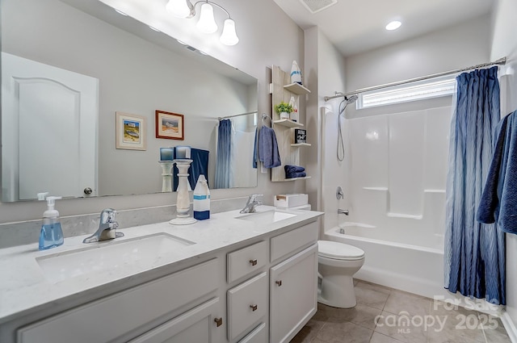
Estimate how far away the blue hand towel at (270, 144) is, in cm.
198.7
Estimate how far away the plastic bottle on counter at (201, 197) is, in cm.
134.9
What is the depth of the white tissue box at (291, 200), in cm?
206.8
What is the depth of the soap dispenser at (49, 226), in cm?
86.5
